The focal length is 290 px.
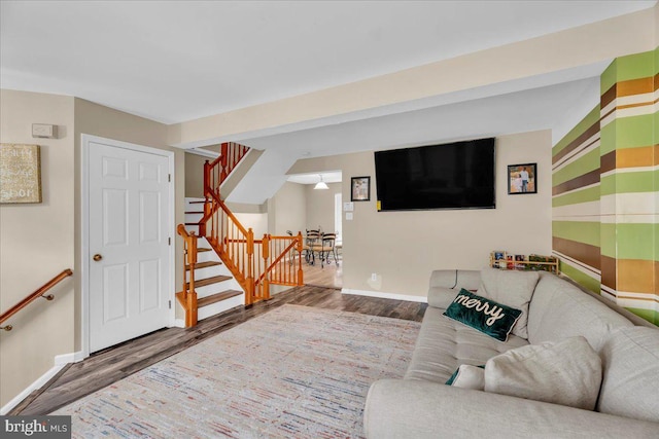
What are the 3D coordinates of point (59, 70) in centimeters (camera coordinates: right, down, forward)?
(-207, -114, 223)

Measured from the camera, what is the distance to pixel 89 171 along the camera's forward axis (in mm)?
2803

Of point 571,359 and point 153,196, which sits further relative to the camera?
point 153,196

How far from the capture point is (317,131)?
3699 mm

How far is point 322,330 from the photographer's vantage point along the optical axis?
3.21 metres

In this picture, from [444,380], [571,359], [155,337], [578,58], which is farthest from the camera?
[155,337]

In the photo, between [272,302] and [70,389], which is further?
[272,302]

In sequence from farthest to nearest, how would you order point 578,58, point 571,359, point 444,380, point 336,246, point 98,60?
point 336,246 → point 98,60 → point 578,58 → point 444,380 → point 571,359

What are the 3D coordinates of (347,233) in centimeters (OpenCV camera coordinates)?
(31, 25, 496)

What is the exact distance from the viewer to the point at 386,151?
14.7 feet

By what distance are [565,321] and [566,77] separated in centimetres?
153

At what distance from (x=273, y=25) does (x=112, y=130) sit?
7.50ft

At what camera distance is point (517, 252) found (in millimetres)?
3848

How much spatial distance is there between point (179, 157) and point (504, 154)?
4237 millimetres

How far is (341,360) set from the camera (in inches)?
99.5

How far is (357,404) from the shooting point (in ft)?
6.37

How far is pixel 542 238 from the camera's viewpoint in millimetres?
3719

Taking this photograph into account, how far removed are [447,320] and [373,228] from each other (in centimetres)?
249

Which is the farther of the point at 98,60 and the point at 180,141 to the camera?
the point at 180,141

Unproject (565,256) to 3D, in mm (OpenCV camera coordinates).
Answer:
(2469, 387, 3037)

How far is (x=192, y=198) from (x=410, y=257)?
368cm

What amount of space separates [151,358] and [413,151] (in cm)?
400

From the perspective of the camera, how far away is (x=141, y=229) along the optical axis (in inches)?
128
